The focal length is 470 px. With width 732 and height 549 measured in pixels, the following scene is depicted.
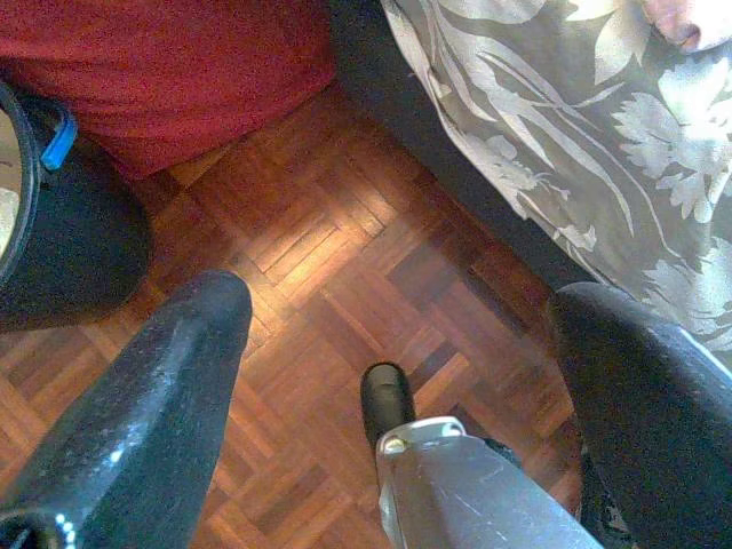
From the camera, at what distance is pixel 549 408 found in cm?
64.1

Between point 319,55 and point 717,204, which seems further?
point 319,55

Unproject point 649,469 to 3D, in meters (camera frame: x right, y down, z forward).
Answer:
(0.043, 0.030, 0.070)

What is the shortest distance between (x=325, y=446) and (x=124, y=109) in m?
0.491

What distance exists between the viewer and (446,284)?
658mm

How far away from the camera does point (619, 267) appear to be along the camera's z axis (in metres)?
0.411

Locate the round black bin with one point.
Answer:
(69, 229)

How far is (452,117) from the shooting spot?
1.426ft

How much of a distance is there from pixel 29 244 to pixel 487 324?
21.18 inches

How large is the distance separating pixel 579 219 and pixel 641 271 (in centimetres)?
6.8

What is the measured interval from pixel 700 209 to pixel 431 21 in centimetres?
24.3

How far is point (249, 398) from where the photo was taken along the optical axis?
64.6cm

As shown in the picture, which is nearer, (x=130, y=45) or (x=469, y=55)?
(x=469, y=55)

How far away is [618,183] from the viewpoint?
1.130 feet

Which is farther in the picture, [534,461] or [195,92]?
[534,461]

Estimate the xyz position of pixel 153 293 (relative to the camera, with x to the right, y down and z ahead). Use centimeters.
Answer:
(-30.8, 2.7, 66.1)

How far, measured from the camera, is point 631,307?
0.269 feet

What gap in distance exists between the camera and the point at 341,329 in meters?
0.654
